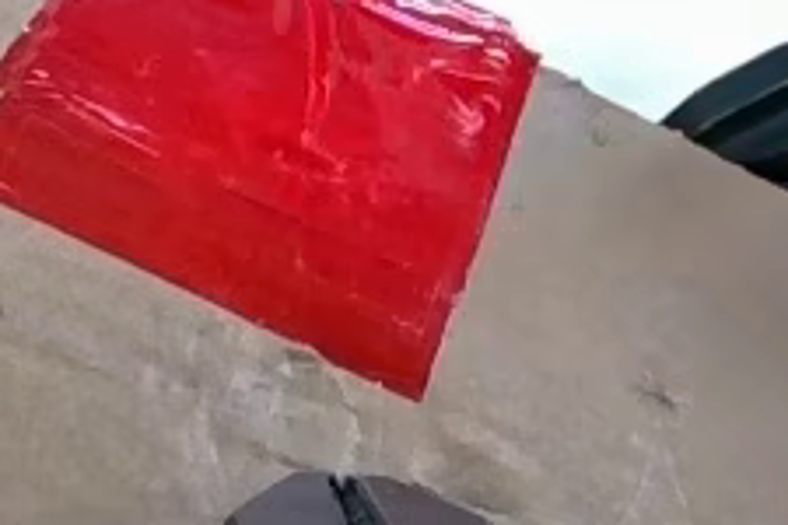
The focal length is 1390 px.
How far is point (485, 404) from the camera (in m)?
0.135
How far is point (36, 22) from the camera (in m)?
0.131
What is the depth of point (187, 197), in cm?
11.6
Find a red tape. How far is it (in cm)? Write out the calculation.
Location: (264, 120)
Edge pixels: (40, 15), (484, 222)
Size in the image = √((484 - 40)² + (222 - 15)²) = 490 px
Physical size ≈ 4.7 cm
Depth = focal length · physical size / size in the image = 1390 · 4.7 / 490 = 13.3 cm
